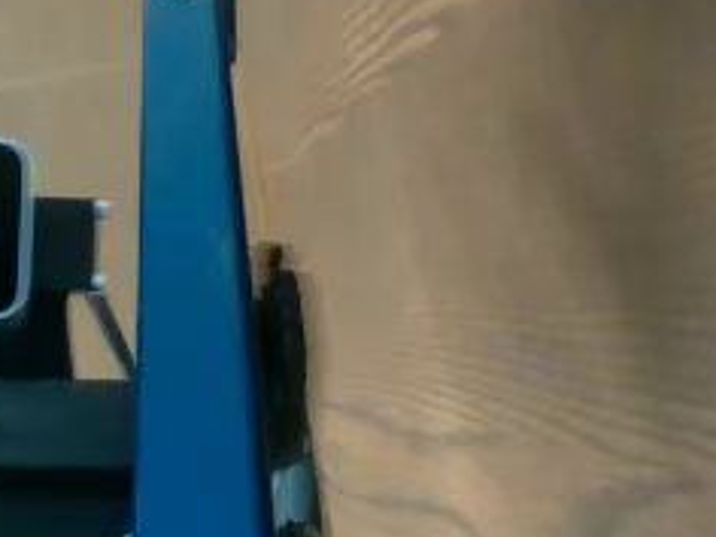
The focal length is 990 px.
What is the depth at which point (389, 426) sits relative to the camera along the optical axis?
25.33 inches

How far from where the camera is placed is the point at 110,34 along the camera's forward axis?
826mm

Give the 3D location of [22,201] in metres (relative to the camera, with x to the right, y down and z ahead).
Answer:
(-0.076, -0.015, 0.214)

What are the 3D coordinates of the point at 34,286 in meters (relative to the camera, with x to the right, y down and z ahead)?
(-0.073, 0.004, 0.213)

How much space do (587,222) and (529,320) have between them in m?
0.069

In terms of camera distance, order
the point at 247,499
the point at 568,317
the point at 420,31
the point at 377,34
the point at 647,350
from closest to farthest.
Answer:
the point at 247,499 → the point at 647,350 → the point at 568,317 → the point at 420,31 → the point at 377,34

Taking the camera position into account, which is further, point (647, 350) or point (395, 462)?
point (395, 462)

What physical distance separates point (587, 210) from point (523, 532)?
17.6 cm

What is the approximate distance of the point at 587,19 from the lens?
1.106 ft

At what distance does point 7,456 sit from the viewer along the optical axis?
7.17 inches

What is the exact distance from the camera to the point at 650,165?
0.317 m

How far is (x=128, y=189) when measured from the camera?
2.694ft

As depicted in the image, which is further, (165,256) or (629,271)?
(629,271)

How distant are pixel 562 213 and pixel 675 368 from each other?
0.250 ft

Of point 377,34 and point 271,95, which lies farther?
point 271,95

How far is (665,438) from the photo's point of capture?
0.338 metres

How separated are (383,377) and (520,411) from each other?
0.201 metres

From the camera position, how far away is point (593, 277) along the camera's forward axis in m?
0.364

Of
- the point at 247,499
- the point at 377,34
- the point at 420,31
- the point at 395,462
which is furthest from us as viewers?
the point at 395,462

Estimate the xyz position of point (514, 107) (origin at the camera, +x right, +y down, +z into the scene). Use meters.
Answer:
(0.059, -0.063, 0.398)

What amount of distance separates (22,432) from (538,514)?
306 mm

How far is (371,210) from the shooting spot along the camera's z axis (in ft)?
1.960

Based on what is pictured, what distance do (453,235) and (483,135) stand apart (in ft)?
0.223
